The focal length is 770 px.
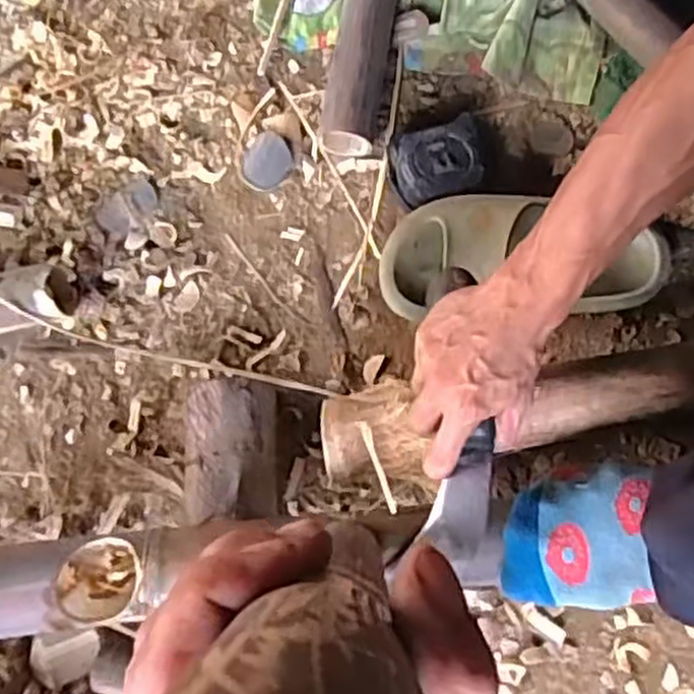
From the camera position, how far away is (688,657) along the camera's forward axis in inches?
23.96

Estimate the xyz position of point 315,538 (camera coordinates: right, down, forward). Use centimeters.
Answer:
(-0.8, 5.1, 22.7)

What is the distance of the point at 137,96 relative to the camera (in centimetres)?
76.2

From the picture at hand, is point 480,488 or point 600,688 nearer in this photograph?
point 480,488

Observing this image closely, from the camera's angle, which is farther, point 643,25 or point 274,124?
point 274,124

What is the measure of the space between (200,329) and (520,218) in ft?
1.00

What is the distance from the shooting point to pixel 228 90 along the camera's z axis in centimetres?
75.1

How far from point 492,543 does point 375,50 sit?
17.81 inches

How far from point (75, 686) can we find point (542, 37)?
686mm

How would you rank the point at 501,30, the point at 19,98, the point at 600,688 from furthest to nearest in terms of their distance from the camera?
the point at 19,98, the point at 501,30, the point at 600,688

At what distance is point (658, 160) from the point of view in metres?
0.43

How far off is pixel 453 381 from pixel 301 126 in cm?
34.0

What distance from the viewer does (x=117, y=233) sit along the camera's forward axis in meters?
0.74

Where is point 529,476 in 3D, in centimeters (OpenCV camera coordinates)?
(15.4, 10.2, 64.6)

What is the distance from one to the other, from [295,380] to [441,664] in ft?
1.68

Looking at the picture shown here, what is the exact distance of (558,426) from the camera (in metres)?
0.60

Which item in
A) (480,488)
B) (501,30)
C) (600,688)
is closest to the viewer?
(480,488)

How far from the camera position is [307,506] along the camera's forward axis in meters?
0.68

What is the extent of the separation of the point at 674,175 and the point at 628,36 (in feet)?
1.03

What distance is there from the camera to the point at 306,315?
2.333 ft

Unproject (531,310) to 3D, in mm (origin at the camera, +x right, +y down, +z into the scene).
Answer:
(123, -26, 496)

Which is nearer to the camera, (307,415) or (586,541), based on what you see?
(586,541)

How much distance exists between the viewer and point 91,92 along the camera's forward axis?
2.521 feet
